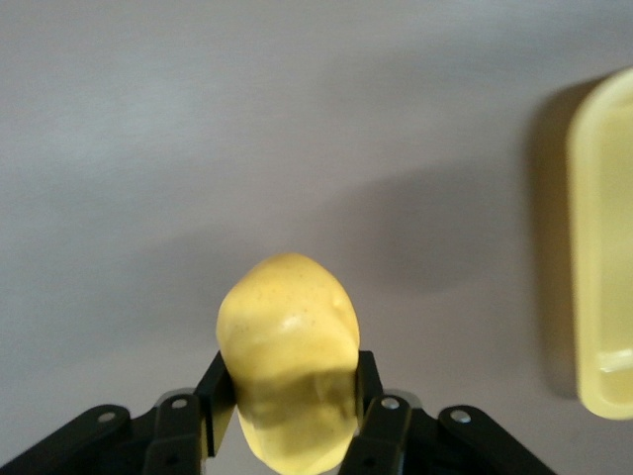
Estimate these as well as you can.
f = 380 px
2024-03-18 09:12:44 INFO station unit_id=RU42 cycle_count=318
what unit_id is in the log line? RU42
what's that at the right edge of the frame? a pale yellow tray or container
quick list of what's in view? A black gripper, a lumpy yellow object, and part of a yellow tray on a grey surface.
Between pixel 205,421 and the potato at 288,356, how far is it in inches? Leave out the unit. 1.3
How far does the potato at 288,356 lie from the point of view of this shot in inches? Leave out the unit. 5.4
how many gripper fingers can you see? two
